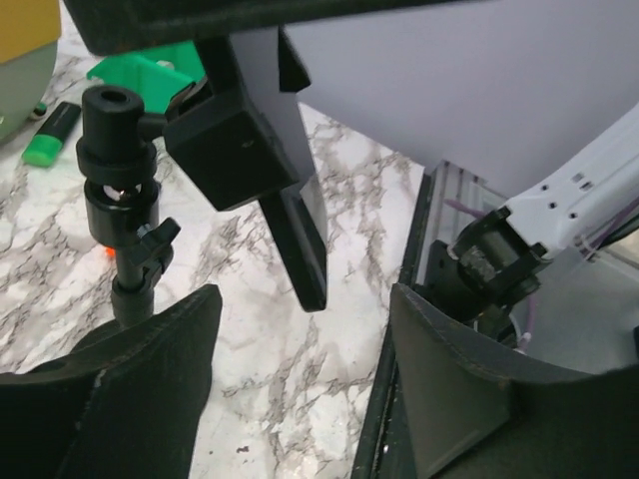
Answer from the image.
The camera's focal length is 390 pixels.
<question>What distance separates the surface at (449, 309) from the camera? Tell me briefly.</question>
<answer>Seen from the camera, the surface at (449, 309) lies at a depth of 451 mm.</answer>
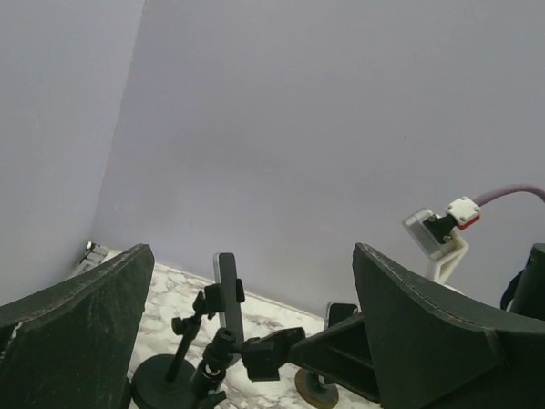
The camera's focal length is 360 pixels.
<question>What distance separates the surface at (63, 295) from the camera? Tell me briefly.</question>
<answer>Seen from the camera, the surface at (63, 295) lies at a depth of 90 mm.</answer>
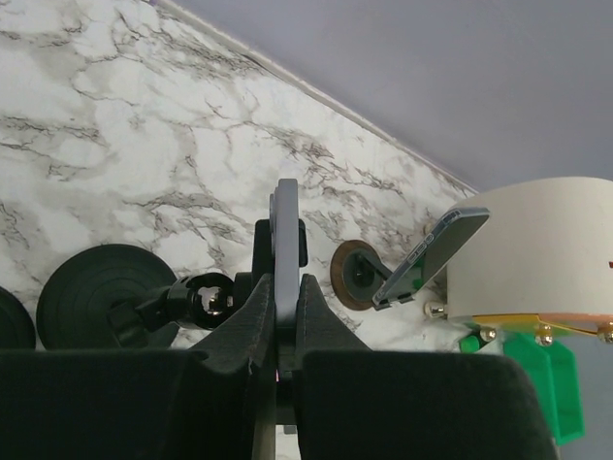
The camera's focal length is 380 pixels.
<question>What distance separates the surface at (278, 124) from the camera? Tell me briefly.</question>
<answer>Seen from the camera, the surface at (278, 124) lies at a depth of 475 mm.</answer>
